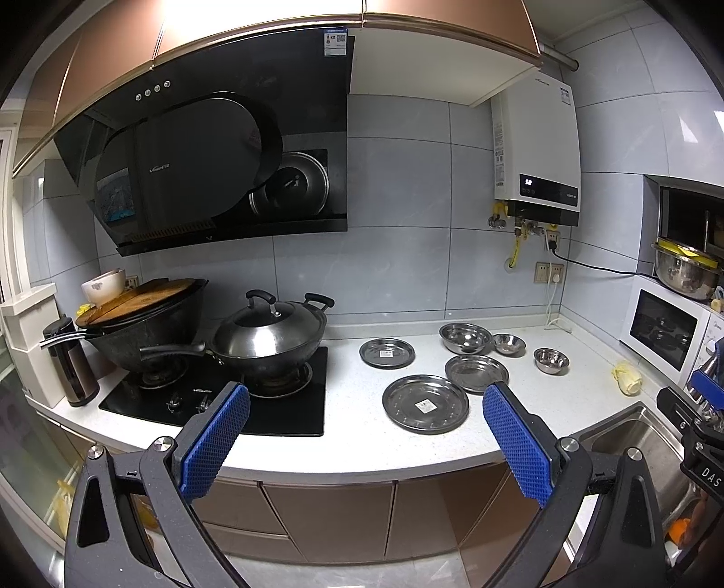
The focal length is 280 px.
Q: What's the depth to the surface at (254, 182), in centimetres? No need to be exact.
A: 50 centimetres
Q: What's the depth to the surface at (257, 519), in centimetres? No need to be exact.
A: 52 centimetres
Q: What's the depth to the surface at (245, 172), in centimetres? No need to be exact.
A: 47 centimetres
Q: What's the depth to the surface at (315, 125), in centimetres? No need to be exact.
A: 52 centimetres
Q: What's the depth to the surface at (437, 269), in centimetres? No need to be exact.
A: 91 centimetres
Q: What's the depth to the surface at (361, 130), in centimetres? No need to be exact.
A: 74 centimetres
